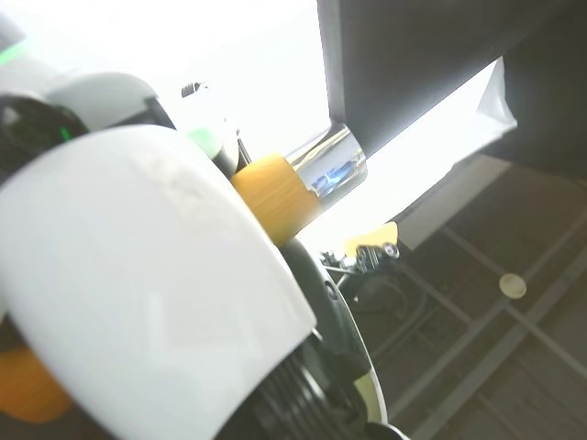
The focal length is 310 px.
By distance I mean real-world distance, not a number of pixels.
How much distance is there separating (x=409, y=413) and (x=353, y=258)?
2.125 meters

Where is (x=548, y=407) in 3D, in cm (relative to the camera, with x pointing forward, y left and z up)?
(195.8, -161.9, -107.3)

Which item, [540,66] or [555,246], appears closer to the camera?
[540,66]

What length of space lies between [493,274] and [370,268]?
7.671 ft

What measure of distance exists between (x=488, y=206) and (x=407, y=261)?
0.834 metres

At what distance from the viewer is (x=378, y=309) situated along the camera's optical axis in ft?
7.628

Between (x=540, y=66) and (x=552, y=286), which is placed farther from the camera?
(x=552, y=286)

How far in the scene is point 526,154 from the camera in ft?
2.881

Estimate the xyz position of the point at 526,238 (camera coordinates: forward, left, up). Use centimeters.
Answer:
(234.0, -174.5, 5.9)

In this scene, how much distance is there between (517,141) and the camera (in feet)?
2.759

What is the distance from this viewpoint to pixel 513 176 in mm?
2538

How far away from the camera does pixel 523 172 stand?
8.359 ft

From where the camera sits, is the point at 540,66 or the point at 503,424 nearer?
the point at 540,66

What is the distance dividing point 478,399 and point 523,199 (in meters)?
1.627

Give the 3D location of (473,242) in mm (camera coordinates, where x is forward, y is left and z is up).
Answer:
(2364, -1322, 30)

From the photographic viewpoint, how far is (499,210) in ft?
8.009

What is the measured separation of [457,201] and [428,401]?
1.398 m

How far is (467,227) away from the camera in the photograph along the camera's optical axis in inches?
95.19

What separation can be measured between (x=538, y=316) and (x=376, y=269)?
8.034 feet

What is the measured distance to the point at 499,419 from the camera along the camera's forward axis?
1.968 m

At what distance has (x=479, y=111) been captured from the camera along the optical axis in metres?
0.611
